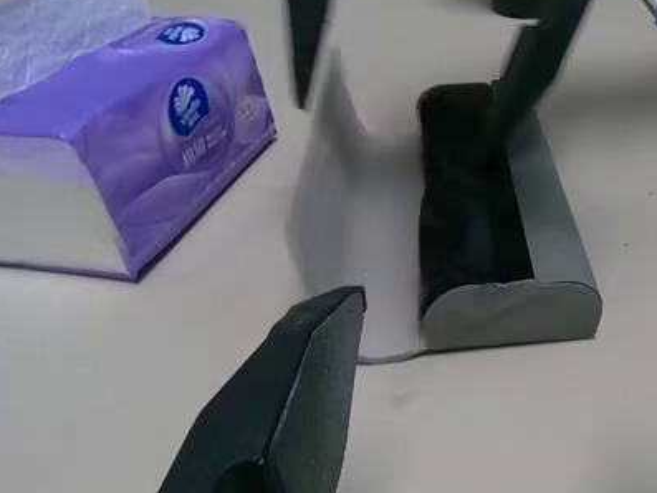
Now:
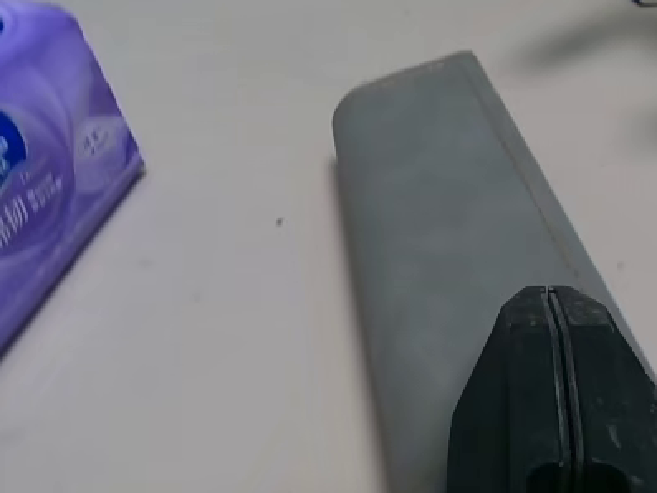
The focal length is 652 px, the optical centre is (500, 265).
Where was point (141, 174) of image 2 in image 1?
[274, 139]
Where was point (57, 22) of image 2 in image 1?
[234, 32]
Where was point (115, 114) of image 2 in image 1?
[262, 96]
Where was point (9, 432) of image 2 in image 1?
[184, 276]
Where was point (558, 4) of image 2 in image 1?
[601, 33]
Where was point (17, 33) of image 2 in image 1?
[211, 37]
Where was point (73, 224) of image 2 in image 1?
[230, 162]
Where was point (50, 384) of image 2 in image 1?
[209, 253]
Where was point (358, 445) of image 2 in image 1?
[393, 294]
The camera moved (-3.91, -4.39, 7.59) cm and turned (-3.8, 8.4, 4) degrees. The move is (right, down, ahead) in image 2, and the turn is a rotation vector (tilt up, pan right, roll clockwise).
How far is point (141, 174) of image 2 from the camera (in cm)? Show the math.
In image 1: (274, 139)
Lens distortion: small
With the camera's turn undone = (274, 139) rotated by (3.8, -8.4, -4) degrees = (145, 104)
Parallax in y = 104 - 174 = -70 px
Pixels from centre = 104 - 265 = -161 px
Depth = (focal length * move down - pixels from centre * move ahead) / parallax = (652 * (-4.39) - (-161) * 7.59) / (-70) = (-2862.28 - (-1221.99)) / (-70) = -1640.29 / (-70) = 23.4 cm
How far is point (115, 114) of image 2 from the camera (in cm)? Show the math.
In image 1: (262, 96)
Lens distortion: small
With the camera's turn undone = (262, 96) rotated by (3.8, -8.4, -4) degrees = (126, 57)
Parallax in y = 57 - 114 = -57 px
Pixels from centre = 57 - 265 = -208 px
Depth = (focal length * move down - pixels from centre * move ahead) / parallax = (652 * (-4.39) - (-208) * 7.59) / (-57) = (-2862.28 - (-1578.72)) / (-57) = -1283.56 / (-57) = 22.5 cm
